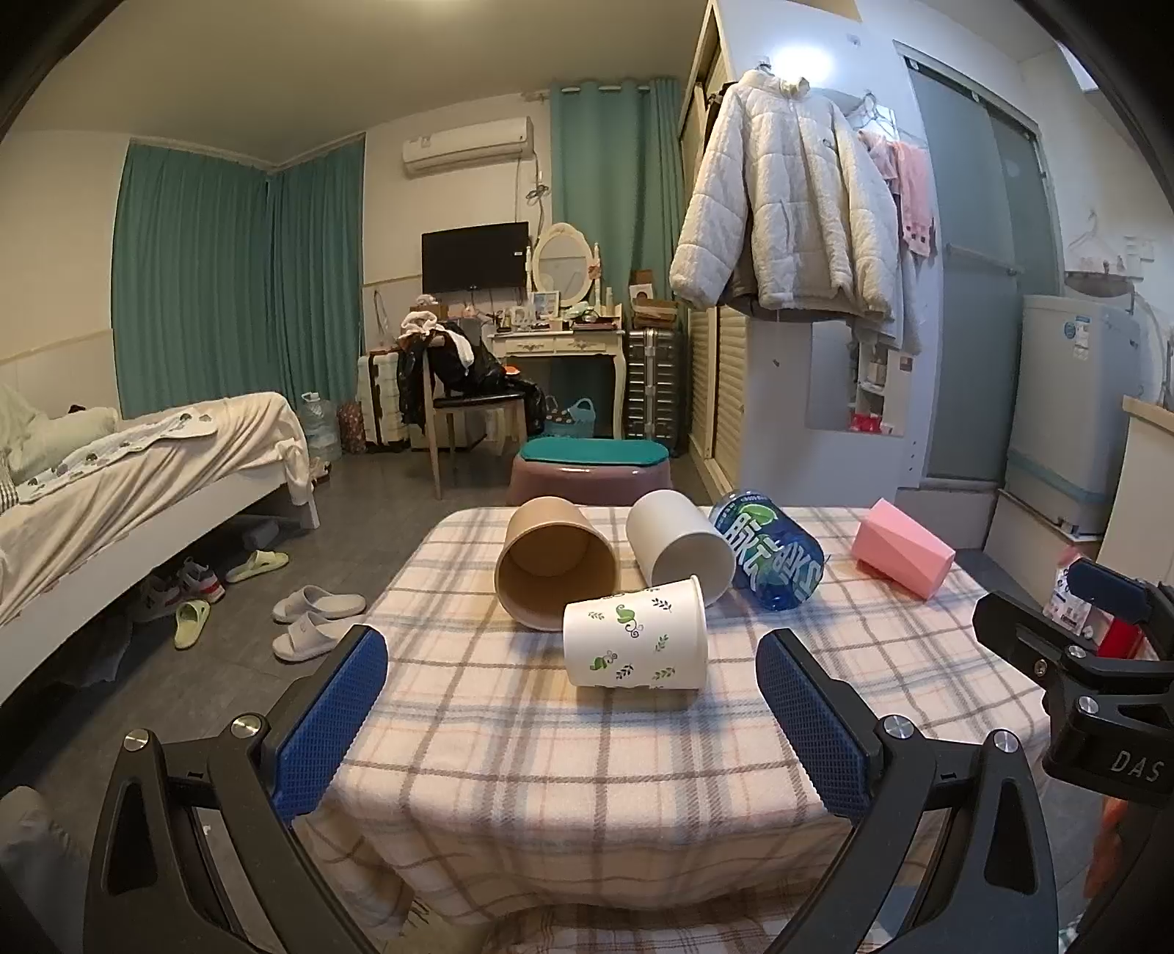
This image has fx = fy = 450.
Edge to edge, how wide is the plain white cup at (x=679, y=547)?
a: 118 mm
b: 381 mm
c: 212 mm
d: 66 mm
d
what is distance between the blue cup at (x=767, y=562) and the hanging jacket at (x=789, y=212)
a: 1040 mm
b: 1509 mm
a
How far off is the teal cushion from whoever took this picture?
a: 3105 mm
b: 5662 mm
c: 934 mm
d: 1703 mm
c
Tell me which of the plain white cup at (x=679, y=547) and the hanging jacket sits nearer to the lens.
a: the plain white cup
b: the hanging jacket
a
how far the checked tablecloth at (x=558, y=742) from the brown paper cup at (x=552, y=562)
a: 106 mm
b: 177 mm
b
